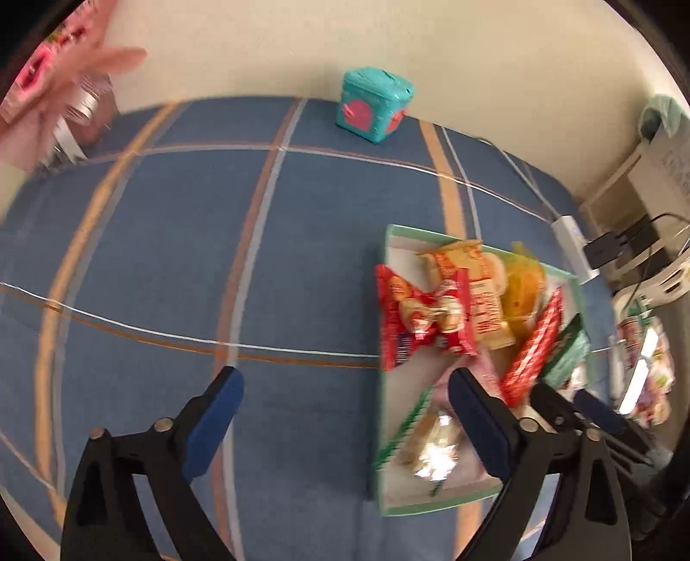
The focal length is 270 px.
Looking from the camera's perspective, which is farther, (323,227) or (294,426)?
(323,227)

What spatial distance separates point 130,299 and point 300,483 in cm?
21.5

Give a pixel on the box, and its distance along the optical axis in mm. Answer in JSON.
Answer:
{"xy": [431, 235], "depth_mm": 237}

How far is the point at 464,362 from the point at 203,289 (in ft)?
0.729

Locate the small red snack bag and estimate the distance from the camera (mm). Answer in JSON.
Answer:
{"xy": [416, 319], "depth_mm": 172}

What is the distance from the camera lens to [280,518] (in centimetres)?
14.6

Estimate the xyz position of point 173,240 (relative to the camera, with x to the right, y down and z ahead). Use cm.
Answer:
(-16.3, -5.4, 21.3)

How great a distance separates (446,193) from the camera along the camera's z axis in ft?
0.963

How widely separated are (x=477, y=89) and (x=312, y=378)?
0.489m

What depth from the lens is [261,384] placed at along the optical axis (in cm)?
18.6

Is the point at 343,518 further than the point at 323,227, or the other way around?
the point at 323,227

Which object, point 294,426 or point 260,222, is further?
point 260,222

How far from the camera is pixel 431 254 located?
0.725 feet

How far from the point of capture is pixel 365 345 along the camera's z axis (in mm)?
211

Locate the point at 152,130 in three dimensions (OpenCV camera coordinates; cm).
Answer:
(-29.4, -25.6, 26.7)

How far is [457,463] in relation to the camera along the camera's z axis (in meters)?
0.183

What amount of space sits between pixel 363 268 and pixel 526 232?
0.872 ft

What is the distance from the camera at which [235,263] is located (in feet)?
0.710

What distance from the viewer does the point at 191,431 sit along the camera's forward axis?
6.3 centimetres
